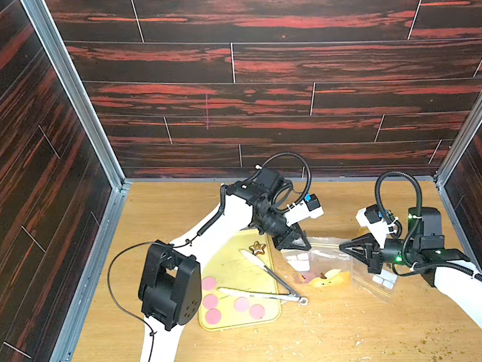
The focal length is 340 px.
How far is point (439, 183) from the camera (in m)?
1.24
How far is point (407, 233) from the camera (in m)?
0.70
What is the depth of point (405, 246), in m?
0.70
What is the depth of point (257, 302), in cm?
92.2
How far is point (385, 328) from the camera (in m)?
0.89
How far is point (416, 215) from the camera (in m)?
0.68
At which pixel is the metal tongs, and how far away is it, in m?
(289, 295), 0.910 m
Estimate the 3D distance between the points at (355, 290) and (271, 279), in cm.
24.0
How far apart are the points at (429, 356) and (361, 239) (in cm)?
35.8
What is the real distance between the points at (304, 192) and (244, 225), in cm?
17.7
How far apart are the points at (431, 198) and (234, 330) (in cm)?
81.0
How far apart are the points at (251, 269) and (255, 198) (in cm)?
37.4
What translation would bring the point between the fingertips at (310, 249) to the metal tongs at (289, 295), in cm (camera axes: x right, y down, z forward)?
-4.7, 13.1, 6.3
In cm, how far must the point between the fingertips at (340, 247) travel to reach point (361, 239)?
6.1
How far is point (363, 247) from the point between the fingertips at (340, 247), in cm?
6.9
